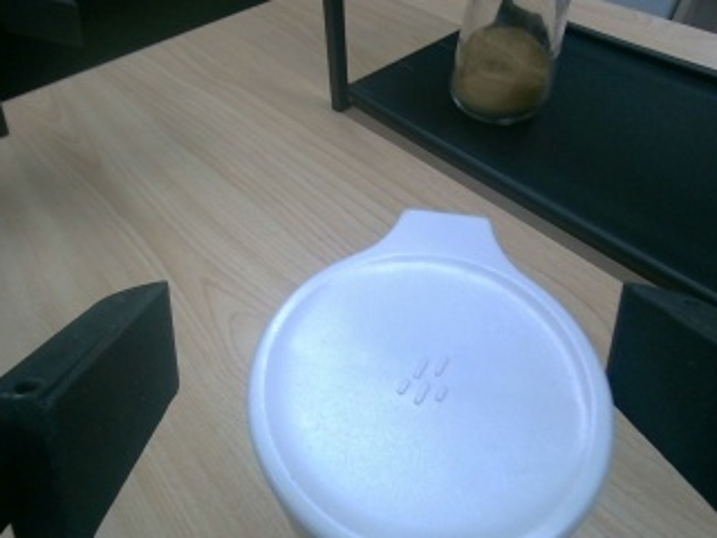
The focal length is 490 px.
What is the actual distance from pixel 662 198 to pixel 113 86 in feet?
1.554

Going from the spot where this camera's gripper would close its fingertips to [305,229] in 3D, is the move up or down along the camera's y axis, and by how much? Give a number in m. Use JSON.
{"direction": "up", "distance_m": 0.032}

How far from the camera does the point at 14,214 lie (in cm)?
34.1

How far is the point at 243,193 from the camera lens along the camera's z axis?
347 millimetres

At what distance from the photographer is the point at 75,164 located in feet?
1.242

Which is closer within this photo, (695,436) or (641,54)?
(695,436)

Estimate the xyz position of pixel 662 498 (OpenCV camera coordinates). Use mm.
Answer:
(125, 95, 202)

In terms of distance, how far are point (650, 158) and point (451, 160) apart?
0.133 meters

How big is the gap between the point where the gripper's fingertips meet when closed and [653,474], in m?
0.174

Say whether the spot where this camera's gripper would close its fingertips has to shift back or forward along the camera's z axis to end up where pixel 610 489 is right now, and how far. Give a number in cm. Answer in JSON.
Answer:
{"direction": "forward", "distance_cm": 9.2}

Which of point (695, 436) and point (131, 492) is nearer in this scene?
point (695, 436)

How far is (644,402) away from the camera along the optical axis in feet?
0.286

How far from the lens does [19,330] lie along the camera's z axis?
0.270m

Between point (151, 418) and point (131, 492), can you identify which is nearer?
point (151, 418)

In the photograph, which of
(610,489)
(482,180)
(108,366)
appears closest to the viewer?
(108,366)

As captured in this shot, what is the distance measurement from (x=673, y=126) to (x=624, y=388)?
34.1 centimetres

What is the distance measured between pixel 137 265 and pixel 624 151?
13.15 inches

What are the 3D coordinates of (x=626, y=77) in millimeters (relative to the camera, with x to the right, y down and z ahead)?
(219, -157, 401)

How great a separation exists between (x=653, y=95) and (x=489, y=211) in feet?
0.604

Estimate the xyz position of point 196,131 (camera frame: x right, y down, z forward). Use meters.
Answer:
(-0.136, -0.116, 0.406)

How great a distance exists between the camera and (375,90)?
0.407m

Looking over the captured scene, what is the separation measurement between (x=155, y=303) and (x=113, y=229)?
281 mm

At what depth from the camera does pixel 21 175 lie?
37.2 cm

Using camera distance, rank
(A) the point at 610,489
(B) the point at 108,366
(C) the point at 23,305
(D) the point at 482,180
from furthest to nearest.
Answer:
(D) the point at 482,180 → (C) the point at 23,305 → (A) the point at 610,489 → (B) the point at 108,366

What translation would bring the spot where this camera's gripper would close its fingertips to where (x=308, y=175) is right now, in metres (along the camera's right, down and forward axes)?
(-0.043, -0.075, 0.244)

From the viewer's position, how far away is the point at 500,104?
34.7 cm

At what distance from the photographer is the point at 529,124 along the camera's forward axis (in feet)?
1.202
